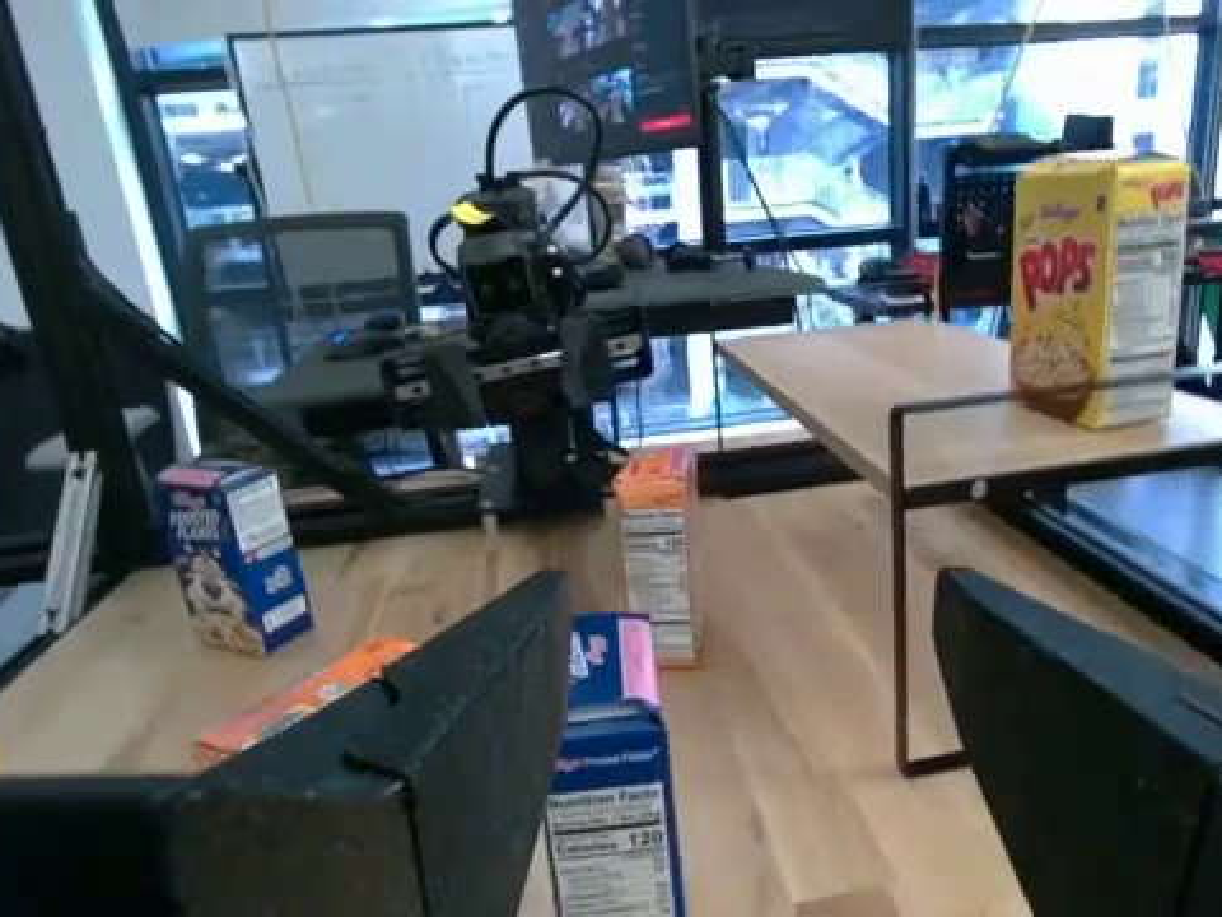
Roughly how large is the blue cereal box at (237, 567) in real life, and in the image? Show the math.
True span ≈ 13.0 cm
Edge pixels: (209, 463), (260, 652)
Span in pixels = sqrt((260 - 209)^2 + (652 - 463)^2) = 196 px
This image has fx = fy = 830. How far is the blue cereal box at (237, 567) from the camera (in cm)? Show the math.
Distance from the camera = focal length * true span / span in pixels = 830 * 13.0 / 196 = 55.1 cm
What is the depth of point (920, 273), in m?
2.50
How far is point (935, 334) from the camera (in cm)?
67.0
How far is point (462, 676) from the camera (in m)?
0.07
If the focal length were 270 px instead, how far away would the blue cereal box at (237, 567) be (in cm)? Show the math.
Distance from the camera = focal length * true span / span in pixels = 270 * 13.0 / 196 = 17.9 cm
